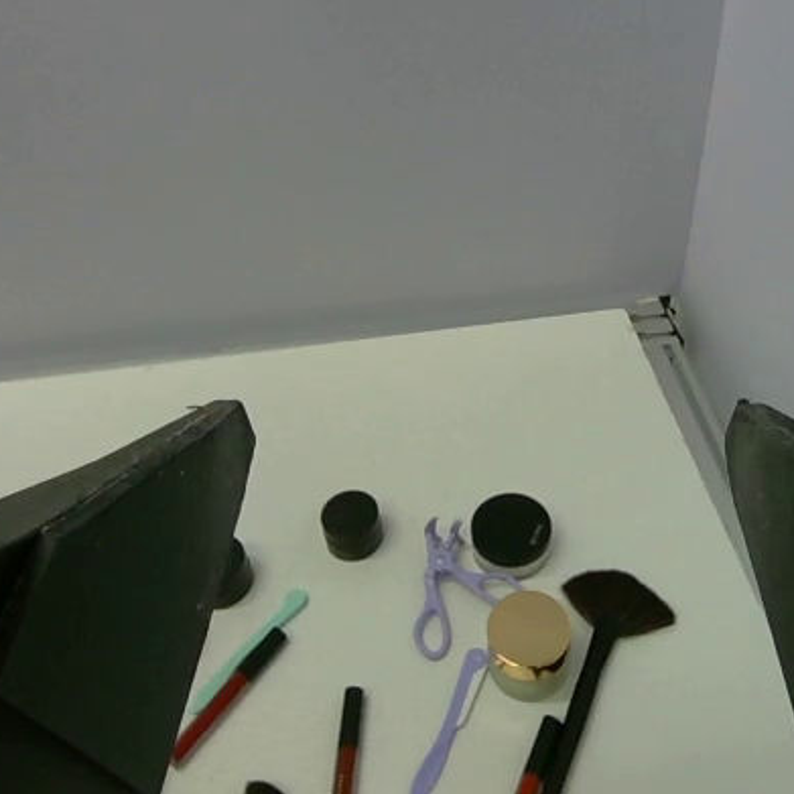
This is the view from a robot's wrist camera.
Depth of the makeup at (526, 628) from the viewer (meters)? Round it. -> 0.52 meters.
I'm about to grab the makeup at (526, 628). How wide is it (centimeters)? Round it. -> 5 centimeters.
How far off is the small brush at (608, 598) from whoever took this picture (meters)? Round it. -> 0.58 meters.
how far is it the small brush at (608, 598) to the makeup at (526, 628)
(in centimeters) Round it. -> 8 centimeters.
